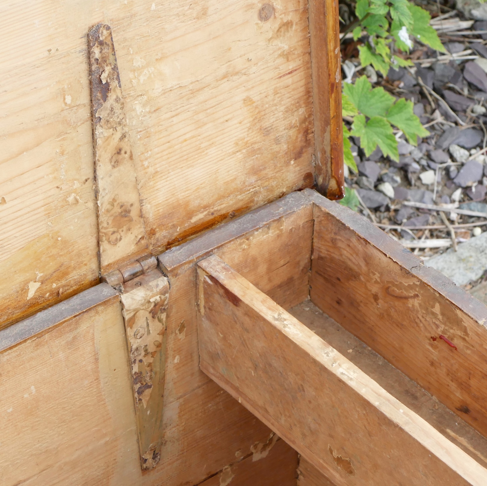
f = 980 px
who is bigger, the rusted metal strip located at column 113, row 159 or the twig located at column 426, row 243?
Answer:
the rusted metal strip
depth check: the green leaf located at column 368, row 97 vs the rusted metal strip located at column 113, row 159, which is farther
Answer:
the green leaf
